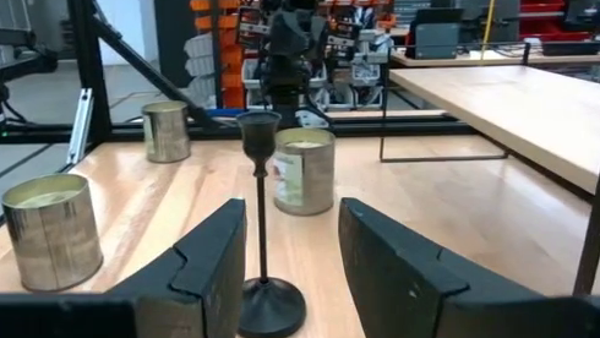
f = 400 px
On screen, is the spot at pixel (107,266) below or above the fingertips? below
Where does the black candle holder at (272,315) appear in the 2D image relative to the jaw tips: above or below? below
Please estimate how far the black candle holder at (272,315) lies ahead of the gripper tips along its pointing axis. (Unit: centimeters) 15cm
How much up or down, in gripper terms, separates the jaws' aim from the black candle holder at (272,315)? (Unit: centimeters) down 18cm
